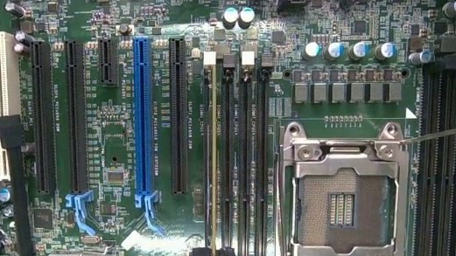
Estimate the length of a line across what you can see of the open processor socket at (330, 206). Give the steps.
Physical span ~ 7.5 cm
Opposite edges: (277, 206), (406, 207)
Span in pixels = sqrt((406 - 277)**2 + (207 - 206)**2) = 129 px
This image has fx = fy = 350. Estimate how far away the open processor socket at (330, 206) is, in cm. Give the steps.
Distance from the camera = focal length * physical span / span in pixels = 350 * 7.5 / 129 = 20.3 cm
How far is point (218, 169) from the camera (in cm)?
20.4
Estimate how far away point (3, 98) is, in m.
0.196
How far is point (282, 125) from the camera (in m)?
0.202
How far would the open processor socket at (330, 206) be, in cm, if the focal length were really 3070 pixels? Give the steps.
Distance from the camera = focal length * physical span / span in pixels = 3070 * 7.5 / 129 = 178.5 cm
